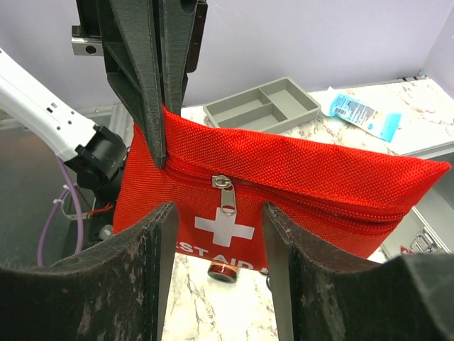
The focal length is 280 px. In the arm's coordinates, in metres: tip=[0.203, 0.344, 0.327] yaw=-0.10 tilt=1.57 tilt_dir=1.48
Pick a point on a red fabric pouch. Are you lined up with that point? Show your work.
Red fabric pouch: at (350, 195)
Where the gripper would land if it went straight down: (218, 209)
Offset right in the picture: about 0.058 m
Offset up in the picture: about -0.014 m (measured in the arm's xy plane; from this camera angle, the point appears above the landing spot)
Picture right, in the arm's axes = (cos(yaw), sin(yaw)) = (cos(-0.10), sin(-0.10)) = (0.995, -0.100)
Picture up, in the arm's axes = (-sin(yaw), cos(yaw)) = (0.100, 0.995)
Move = offset right * picture right + offset up * picture up = 0.058 * (0.995, -0.100) + (-0.014) * (0.100, 0.995) = (0.056, -0.020) m
Target = tip + move = (0.203, 0.344) + (0.056, -0.020) = (0.259, 0.324) m
Length of the move = sqrt(0.056^2 + (-0.020)^2) = 0.059 m
Lined up (within 0.02 m)? 0.059 >= 0.02, so no
